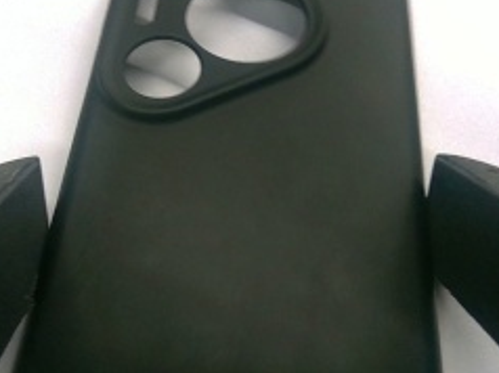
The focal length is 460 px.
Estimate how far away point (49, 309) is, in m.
0.076
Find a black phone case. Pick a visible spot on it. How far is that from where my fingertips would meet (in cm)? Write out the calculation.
Where the fingertips would meet: pixel (238, 217), depth ≈ 11.2 cm
Black phone case: pixel (231, 323), depth ≈ 7.5 cm
Ahead = object depth - fingertip depth = 7.5 - 11.2 = -3.7 cm
Right of the fingertips ≈ -0.4 cm
Down from the fingertips ≈ 1.5 cm
Total distance = sqrt(ahead^2 + right^2 + down^2) = sqrt((-3.7)^2 + (-0.4)^2 + 1.5^2) = 4.0 cm
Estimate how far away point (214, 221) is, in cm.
8.2
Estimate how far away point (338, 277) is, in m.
0.078
